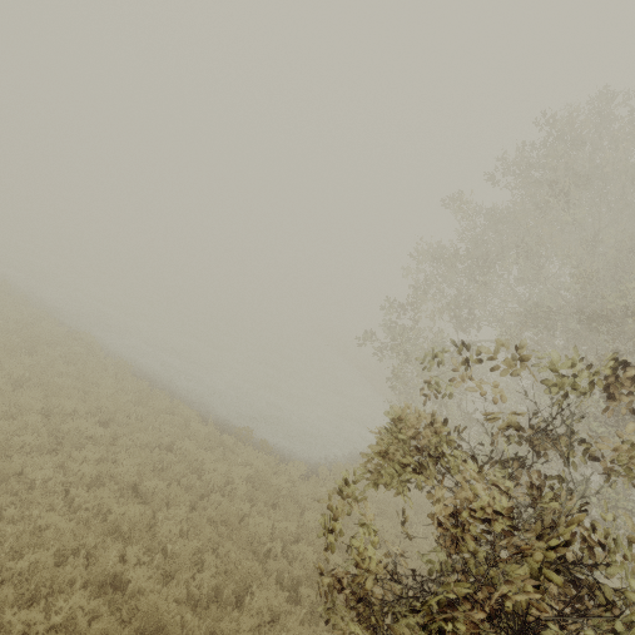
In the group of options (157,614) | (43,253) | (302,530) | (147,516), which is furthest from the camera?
(43,253)

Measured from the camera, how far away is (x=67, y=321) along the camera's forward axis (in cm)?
1848

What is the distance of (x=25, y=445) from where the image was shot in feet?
28.3

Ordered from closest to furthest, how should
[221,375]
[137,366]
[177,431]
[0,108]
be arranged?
[177,431]
[137,366]
[221,375]
[0,108]

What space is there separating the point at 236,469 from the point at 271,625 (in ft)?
13.9

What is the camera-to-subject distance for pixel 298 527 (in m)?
9.48

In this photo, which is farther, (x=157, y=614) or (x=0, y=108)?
(x=0, y=108)

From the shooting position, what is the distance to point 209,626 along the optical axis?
20.7ft

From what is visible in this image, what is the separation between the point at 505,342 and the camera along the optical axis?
3.06 meters

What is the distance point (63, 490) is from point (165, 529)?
2235mm

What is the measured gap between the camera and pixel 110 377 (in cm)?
1306

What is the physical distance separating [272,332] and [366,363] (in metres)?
11.0

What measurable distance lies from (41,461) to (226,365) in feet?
49.9

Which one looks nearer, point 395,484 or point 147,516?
point 395,484

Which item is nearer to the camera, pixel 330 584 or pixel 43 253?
pixel 330 584

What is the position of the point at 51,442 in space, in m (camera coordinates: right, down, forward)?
(-6.22, 2.96, 9.58)

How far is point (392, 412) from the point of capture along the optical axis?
4684 millimetres

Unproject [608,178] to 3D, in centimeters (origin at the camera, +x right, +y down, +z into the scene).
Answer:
(1047, -498, 1414)

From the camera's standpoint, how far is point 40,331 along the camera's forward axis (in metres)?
14.4

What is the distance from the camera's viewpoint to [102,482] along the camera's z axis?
28.0ft
